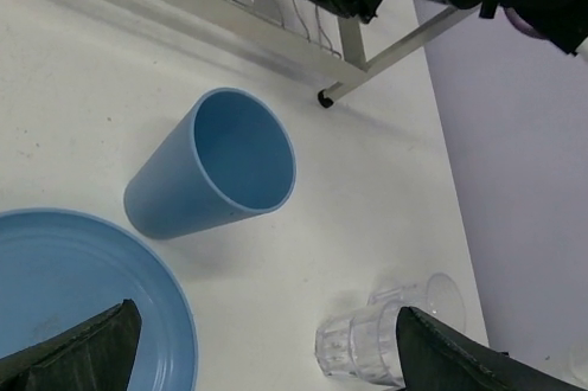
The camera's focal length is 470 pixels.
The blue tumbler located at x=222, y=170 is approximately 0.077 m in width.
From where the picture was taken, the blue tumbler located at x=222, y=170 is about 0.378 m away.
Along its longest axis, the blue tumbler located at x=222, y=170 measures 0.128 m.
